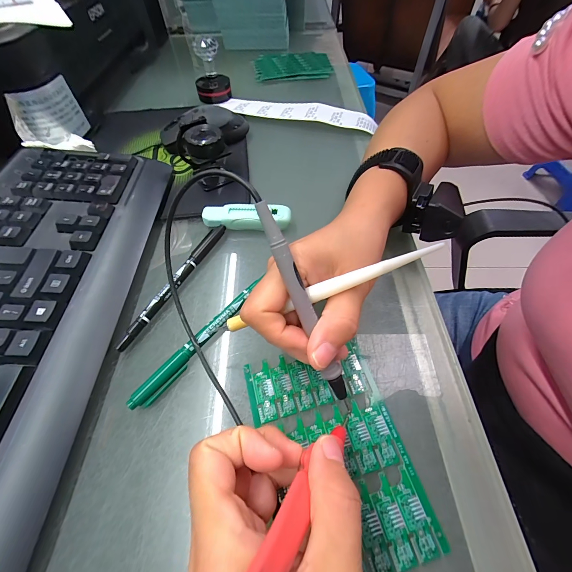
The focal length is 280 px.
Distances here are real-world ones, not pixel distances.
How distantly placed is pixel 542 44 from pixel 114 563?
43.8cm

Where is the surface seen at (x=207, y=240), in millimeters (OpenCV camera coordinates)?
(-75, -44, 268)

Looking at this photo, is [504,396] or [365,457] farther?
[504,396]

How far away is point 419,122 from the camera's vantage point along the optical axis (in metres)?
0.274

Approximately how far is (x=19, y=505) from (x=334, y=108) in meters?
0.507

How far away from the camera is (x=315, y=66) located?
1.641ft

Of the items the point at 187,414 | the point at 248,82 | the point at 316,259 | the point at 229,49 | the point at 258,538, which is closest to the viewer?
the point at 258,538

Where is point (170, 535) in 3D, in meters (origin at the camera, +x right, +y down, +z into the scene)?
(-0.064, 0.138, 0.155)

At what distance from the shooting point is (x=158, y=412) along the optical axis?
19.2 centimetres

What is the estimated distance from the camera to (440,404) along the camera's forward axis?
0.196 meters

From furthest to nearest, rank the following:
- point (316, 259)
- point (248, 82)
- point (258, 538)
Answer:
point (248, 82), point (316, 259), point (258, 538)

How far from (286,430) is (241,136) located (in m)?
0.361

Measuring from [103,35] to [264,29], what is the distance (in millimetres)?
296

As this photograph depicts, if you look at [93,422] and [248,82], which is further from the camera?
[248,82]

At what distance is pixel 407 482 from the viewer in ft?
0.543

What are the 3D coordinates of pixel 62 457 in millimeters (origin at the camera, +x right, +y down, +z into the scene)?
(-139, 106, 174)

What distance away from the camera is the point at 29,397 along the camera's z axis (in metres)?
0.178

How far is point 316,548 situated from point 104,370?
0.183 m

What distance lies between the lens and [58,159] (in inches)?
11.90

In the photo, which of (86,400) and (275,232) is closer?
(275,232)

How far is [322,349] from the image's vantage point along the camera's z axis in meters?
0.155

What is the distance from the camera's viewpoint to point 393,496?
162 mm

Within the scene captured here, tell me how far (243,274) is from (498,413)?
30.5 centimetres
